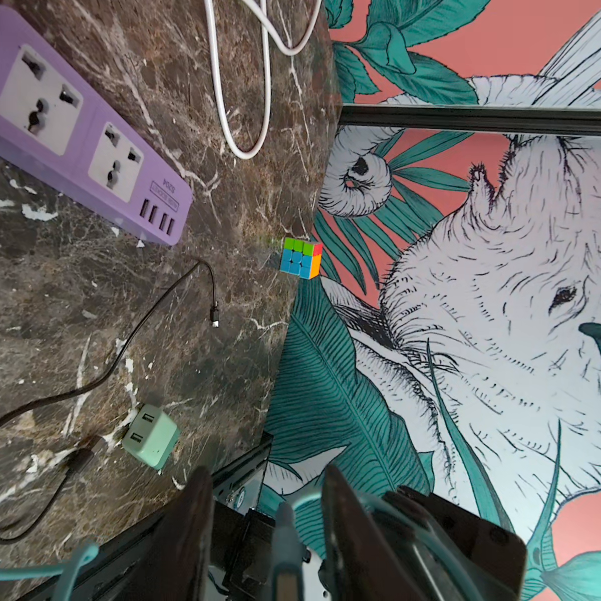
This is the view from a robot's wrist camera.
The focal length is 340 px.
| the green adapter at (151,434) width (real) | 4.9 centimetres |
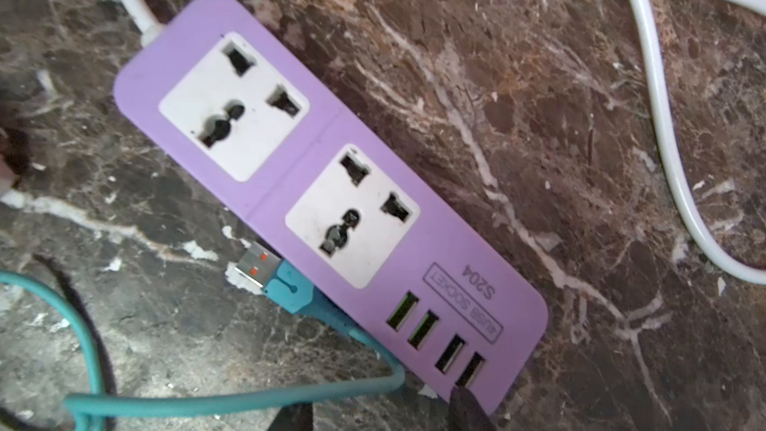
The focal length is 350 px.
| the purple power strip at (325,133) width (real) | 4.9 centimetres |
